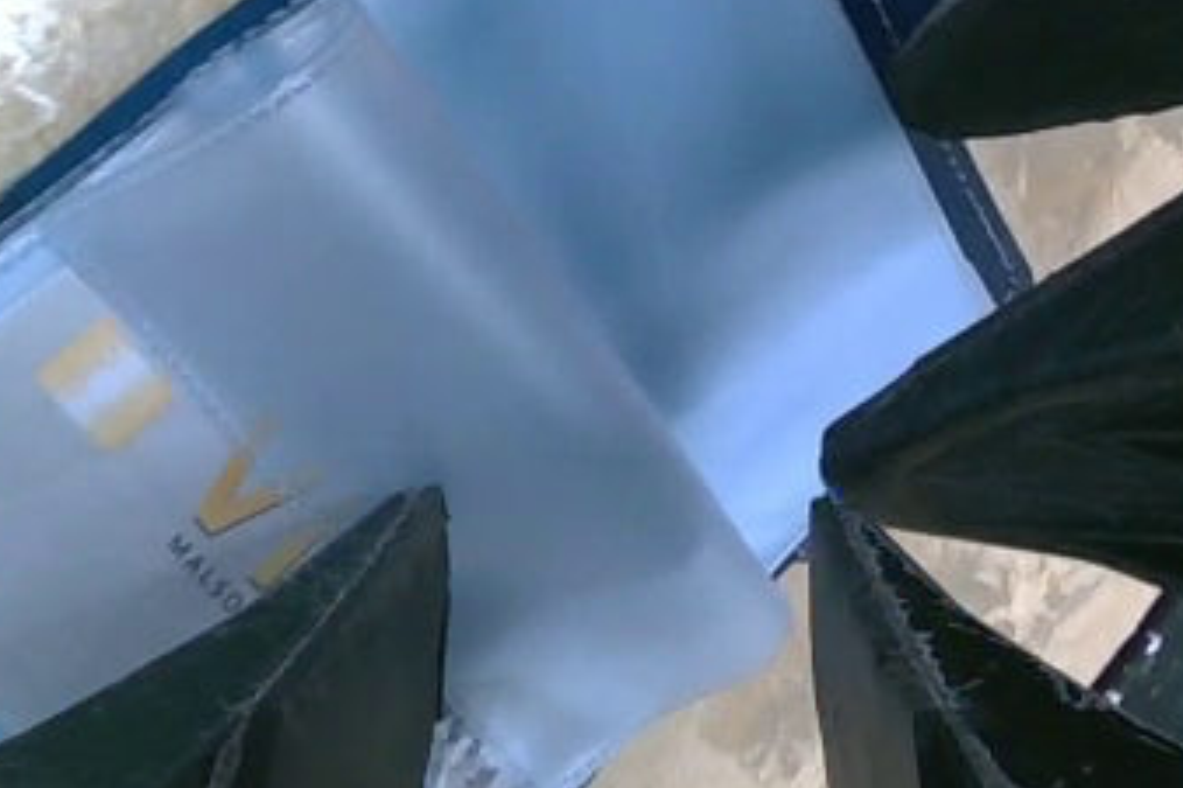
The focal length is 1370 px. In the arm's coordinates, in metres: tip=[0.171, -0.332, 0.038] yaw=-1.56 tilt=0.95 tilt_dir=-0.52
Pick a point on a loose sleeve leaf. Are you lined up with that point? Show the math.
Loose sleeve leaf: pixel (467, 394)
Where the gripper would land if lowered straight down: (571, 510)
Offset right in the image ≈ -0.013 m
Offset up in the image ≈ 0.014 m
Image right, in the arm's axes = (cos(yaw), sin(yaw)) = (cos(-1.56), sin(-1.56)) = (0.011, -1.000)
Image up, in the arm's axes = (-sin(yaw), cos(yaw)) = (1.000, 0.011)
Move = offset right · image right + offset up · image up = -0.013 · (0.011, -1.000) + 0.014 · (1.000, 0.011) = (0.014, 0.013) m
New position = tip + move = (0.171, -0.332) + (0.014, 0.013) = (0.185, -0.319) m
Length of the move = √(0.014² + 0.013²) = 0.019 m
Lined up (within 0.02 m)? 0.019 < 0.02, so yes
